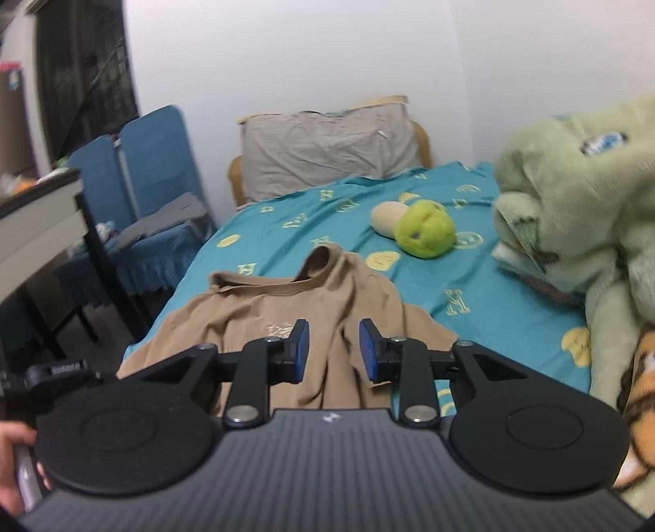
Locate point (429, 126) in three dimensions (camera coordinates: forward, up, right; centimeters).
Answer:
(122.9, 57.2, 42.7)

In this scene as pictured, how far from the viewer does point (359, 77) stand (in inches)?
44.84

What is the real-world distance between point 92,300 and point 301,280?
1198 millimetres

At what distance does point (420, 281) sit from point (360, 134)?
75.2cm

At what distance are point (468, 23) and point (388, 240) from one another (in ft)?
3.48

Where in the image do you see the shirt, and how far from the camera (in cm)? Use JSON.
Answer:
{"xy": [262, 311], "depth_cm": 46.0}

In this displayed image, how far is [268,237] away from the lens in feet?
2.52

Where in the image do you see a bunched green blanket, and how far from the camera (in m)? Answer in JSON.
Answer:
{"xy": [573, 205], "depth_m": 0.238}

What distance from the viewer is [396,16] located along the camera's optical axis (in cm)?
101.3

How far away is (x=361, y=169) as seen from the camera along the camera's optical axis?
1.07m

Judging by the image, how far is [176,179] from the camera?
1.27 m

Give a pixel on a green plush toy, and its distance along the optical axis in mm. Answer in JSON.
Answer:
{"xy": [426, 229], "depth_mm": 554}

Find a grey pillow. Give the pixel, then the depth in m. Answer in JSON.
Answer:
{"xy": [328, 143], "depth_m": 1.061}

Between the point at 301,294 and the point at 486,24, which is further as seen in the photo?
the point at 486,24

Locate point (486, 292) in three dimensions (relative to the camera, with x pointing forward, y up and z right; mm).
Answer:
(439, -59, 243)

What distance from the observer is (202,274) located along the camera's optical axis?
2.181 ft

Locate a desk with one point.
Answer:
(37, 221)

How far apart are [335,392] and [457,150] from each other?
129.6 cm

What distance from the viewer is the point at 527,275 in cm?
41.2

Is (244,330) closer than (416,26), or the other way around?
(244,330)

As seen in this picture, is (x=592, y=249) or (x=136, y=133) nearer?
(x=592, y=249)

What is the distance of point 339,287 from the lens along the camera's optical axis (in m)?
0.48
